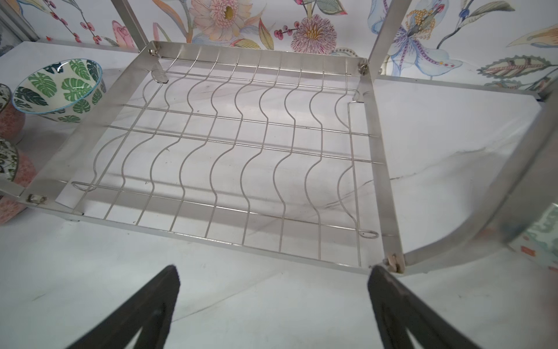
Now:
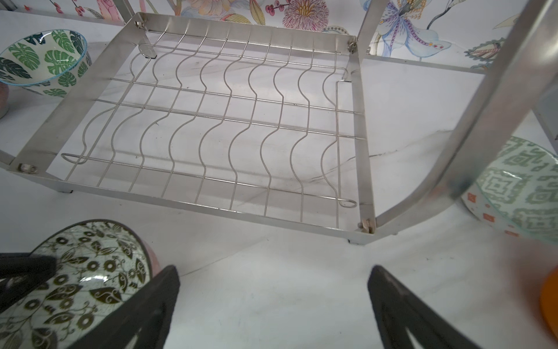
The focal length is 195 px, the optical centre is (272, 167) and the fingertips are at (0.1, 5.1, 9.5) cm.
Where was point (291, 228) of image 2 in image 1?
[309, 264]
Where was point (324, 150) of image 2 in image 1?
[340, 175]
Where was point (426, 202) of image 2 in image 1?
[470, 244]
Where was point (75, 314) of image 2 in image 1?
out of view
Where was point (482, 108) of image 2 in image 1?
[540, 149]
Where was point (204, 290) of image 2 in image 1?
[213, 332]
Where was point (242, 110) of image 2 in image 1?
[253, 134]
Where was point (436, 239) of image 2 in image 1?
[468, 273]
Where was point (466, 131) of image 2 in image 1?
[521, 172]
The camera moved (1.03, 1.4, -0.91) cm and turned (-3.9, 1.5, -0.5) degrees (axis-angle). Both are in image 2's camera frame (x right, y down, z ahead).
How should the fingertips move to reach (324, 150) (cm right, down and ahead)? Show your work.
Same point in image 1: (340, 175)
Lens distortion: small, but non-square pixels can throw off triangulation
Estimated depth: about 27.9 cm
Right of the camera = (x - centre x) * depth / focal length = (324 - 272) * 27.9 / 195 = 7.4 cm
Down from the camera = (y - centre y) * depth / focal length = (150 - 167) * 27.9 / 195 = -2.4 cm
Offset = (right, down, depth) - fingertips = (7.4, -2.4, 27.9) - (0.1, 5.1, 9.5) = (7.3, -7.5, 18.4) cm
Would closing now pinch that exact spot? no
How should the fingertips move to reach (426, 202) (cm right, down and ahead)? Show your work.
Same point in image 1: (470, 244)
Lens distortion: small
With the camera's turn undone = (470, 244) rotated by (3.9, -1.5, 0.5) degrees = (455, 229)
Disparity in x = 455 - 426 = 29 px
Pixels from centre = 455 - 272 = 183 px
Depth = (focal length * move right - pixels from centre * move ahead) / disparity = (195 * 1.03 - 183 * (-0.91)) / 29 = (200.85 - (-166.53)) / 29 = 367.38 / 29 = 12.7 cm
Right of the camera: about 10.0 cm
Down from the camera: about 2.1 cm
Offset = (right, down, depth) - fingertips = (10.0, 2.1, 12.7) - (0.1, 5.1, 9.5) = (9.9, -3.0, 3.2) cm
Would closing now pinch that exact spot? no
